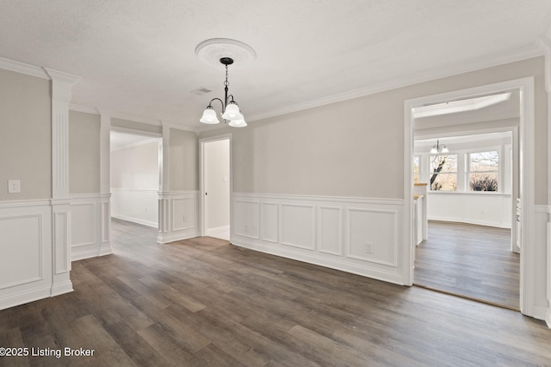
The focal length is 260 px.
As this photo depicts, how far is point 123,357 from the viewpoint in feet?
6.19

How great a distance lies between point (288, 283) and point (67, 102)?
3.44m

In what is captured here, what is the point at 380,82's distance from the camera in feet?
10.7

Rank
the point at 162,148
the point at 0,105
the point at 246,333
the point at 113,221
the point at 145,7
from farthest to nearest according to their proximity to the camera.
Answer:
1. the point at 113,221
2. the point at 162,148
3. the point at 0,105
4. the point at 246,333
5. the point at 145,7

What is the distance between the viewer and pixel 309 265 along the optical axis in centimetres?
398

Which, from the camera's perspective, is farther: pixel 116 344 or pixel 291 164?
pixel 291 164

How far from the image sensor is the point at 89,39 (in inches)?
89.3

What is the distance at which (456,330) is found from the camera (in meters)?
2.22

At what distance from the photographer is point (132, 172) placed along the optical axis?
824 centimetres

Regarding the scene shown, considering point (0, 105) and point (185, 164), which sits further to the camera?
point (185, 164)

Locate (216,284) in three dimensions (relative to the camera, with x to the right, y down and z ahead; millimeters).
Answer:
(-730, 1254, 3226)

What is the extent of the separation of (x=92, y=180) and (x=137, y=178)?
3.72 m

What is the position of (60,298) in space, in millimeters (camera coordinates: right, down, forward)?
(-2361, 1269, 2842)

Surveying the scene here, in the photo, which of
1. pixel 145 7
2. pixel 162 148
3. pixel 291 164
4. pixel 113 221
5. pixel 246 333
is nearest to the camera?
pixel 145 7

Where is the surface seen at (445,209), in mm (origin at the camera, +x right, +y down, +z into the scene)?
(5277, 811, 8080)

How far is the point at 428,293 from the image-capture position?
2.95 m

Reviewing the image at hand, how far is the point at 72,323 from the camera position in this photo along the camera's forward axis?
2.35 m

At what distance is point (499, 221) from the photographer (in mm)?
7024

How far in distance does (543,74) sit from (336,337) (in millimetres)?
3042

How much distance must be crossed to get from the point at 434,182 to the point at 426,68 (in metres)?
6.73

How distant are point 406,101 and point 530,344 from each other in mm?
2570

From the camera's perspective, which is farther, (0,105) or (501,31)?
(0,105)

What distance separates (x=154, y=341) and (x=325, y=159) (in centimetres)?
302
